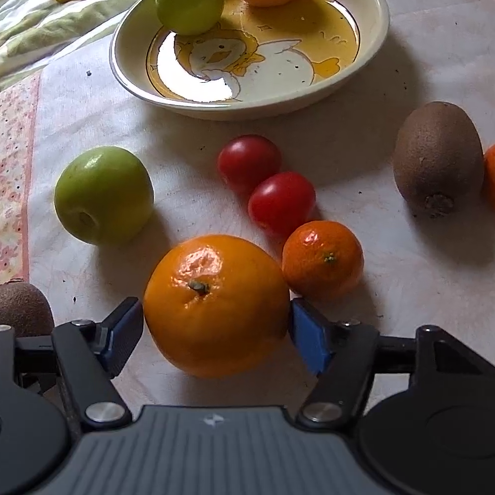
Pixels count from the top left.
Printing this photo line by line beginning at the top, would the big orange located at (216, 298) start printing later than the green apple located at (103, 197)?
Yes
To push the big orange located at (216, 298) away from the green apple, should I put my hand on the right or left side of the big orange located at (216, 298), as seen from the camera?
Left
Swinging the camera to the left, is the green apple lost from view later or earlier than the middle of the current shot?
Later
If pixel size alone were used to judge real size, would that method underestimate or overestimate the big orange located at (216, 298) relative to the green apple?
Overestimate
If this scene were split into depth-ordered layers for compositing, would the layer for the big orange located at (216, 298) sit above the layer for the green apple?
Yes
